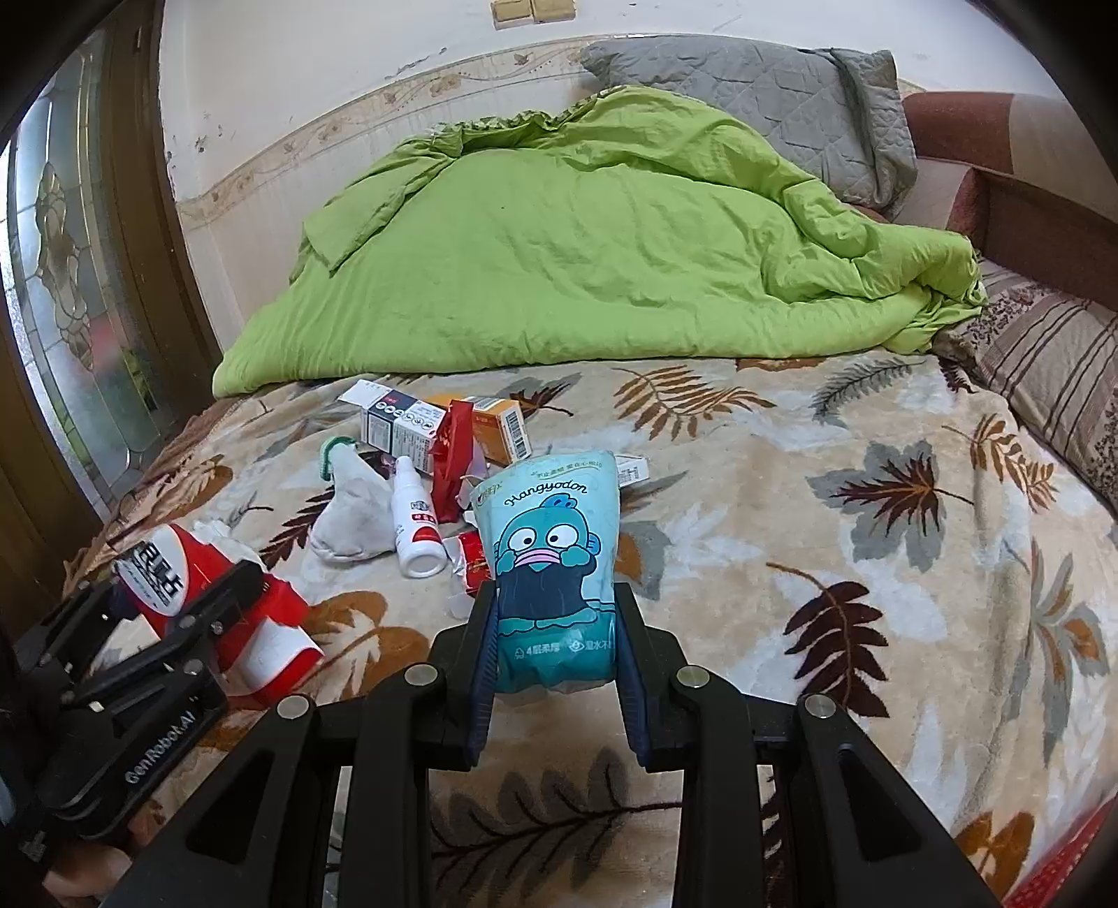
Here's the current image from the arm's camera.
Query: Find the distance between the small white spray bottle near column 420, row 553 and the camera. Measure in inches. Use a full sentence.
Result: The small white spray bottle near column 420, row 553 lies at roughly 9.5 inches from the camera.
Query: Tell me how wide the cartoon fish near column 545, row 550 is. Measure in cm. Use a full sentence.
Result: A gripper closing on the cartoon fish near column 545, row 550 needs an opening of about 2.7 centimeters.
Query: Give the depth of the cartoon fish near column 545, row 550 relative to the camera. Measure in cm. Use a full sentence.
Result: Measured from the camera, the cartoon fish near column 545, row 550 is 11.0 centimeters away.
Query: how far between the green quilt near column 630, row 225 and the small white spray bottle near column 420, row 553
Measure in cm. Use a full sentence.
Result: A string stretched from the green quilt near column 630, row 225 to the small white spray bottle near column 420, row 553 would measure 51.1 centimeters.
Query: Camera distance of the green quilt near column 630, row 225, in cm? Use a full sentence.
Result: The distance between the lens and the green quilt near column 630, row 225 is 50.8 centimeters.
